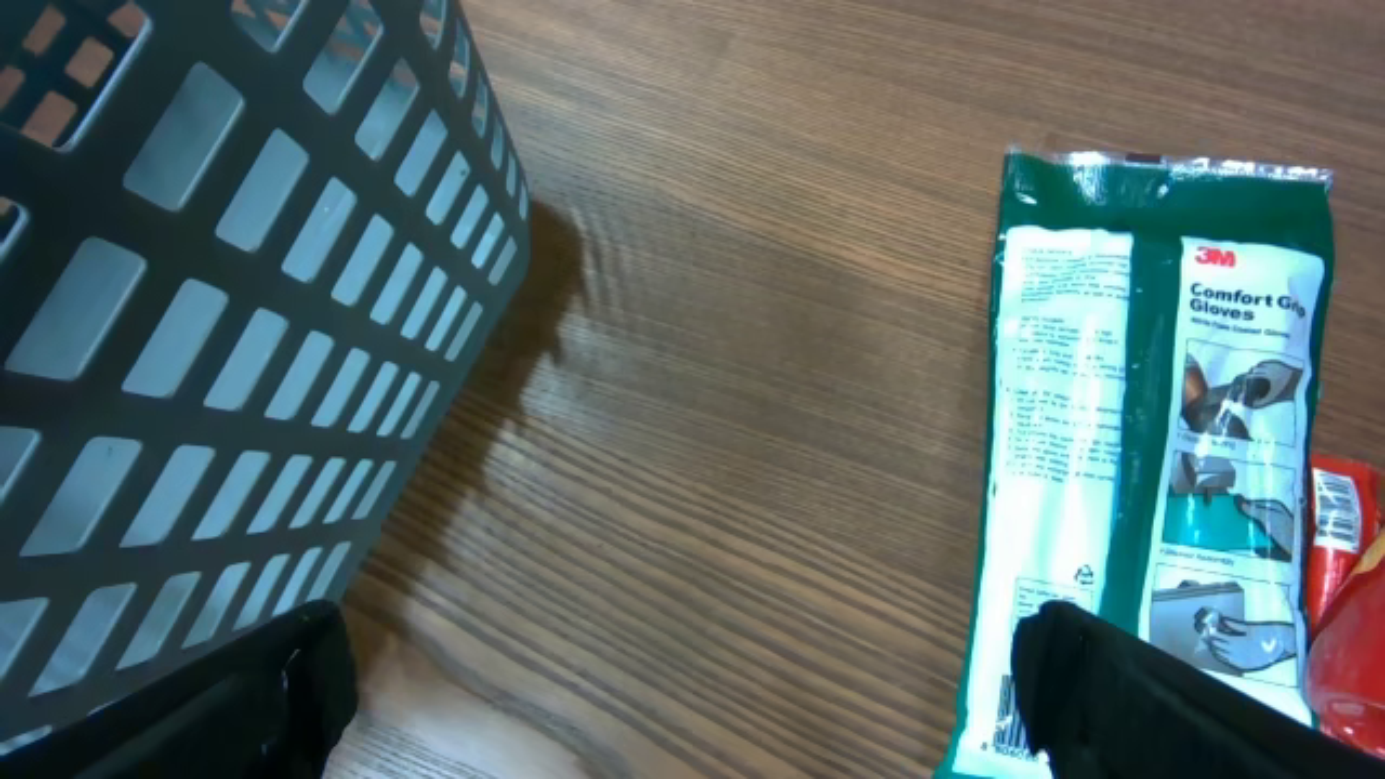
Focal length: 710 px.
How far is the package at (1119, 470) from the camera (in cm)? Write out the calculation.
True size ~ 12.6 cm
Edge pixels: (986, 463), (1304, 480)
Size in pixels = sqrt((1304 - 986)**2 + (480 - 463)**2) = 318 px
Distance = focal length * true size / size in pixels = 710 * 12.6 / 318 = 28.1 cm
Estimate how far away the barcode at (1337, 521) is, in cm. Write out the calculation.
True size ~ 3.0 cm
Edge pixels: (1337, 474), (1337, 548)
Size in pixels = 548 - 474 = 74 px
Distance = focal length * true size / size in pixels = 710 * 3.0 / 74 = 28.8 cm
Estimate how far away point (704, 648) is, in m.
0.31
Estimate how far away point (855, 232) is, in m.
0.34
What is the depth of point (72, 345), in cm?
12.6
